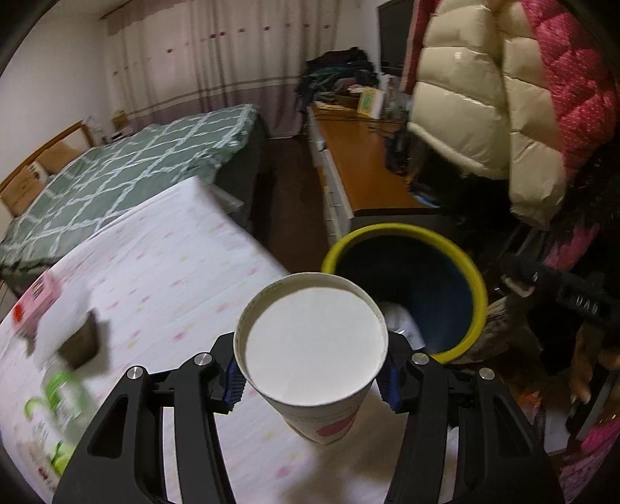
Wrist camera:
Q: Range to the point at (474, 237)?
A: 56.6 centimetres
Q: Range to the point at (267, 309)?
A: 8.9 centimetres
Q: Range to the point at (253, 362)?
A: 7.4 centimetres
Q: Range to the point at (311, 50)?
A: 192.8 centimetres
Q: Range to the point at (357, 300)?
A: 9.0 centimetres
